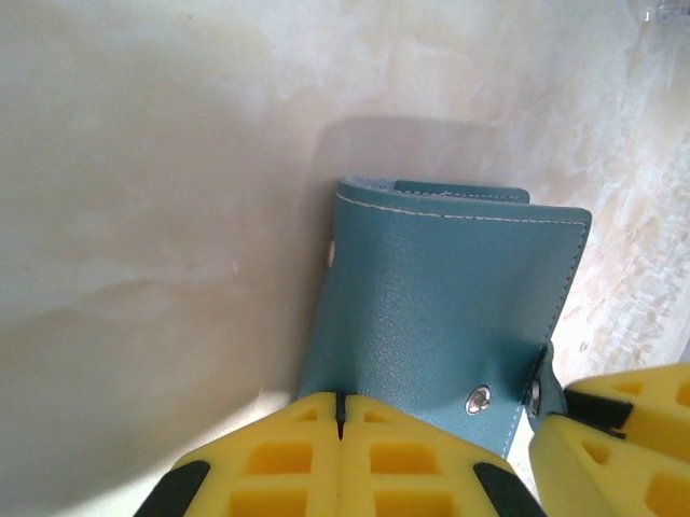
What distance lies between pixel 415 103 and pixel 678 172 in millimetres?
248

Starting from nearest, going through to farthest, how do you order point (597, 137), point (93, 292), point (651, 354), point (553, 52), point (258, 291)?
point (93, 292) → point (258, 291) → point (553, 52) → point (597, 137) → point (651, 354)

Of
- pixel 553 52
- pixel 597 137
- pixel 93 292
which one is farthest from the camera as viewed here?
pixel 597 137

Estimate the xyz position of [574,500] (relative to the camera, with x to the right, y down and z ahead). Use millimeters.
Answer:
(47, 48, 84)

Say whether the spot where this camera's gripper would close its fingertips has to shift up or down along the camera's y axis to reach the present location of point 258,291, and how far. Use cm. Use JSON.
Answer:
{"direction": "up", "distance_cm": 2.8}

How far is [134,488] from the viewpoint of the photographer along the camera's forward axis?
83mm

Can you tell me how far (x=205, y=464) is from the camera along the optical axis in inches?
2.44

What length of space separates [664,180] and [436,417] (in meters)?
0.227

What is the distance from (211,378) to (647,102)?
212mm

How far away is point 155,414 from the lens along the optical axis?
0.080 meters

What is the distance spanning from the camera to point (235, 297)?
0.083 metres

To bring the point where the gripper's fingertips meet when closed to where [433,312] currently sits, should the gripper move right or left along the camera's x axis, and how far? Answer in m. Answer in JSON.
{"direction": "right", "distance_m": 0.020}

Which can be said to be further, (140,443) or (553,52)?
(553,52)

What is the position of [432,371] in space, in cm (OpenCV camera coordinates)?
(2.3, 2.6, 10.1)

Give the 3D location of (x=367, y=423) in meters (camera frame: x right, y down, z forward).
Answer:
(0.005, 0.029, 0.076)

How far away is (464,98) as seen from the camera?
106 millimetres

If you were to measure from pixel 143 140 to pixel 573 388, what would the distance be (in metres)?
0.109

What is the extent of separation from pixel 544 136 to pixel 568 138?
0.018 meters

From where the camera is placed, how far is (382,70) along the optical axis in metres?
0.087

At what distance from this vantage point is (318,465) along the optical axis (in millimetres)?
62

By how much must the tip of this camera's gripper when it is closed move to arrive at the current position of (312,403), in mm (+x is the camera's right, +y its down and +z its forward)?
(-6, -6, -10)

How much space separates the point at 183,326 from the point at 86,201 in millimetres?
28

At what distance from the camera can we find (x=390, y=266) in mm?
83

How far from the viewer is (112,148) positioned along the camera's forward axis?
0.200ft

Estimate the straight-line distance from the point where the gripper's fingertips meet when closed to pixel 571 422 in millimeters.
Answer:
52

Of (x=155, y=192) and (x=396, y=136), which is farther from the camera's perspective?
(x=396, y=136)

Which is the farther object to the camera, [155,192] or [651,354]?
[651,354]
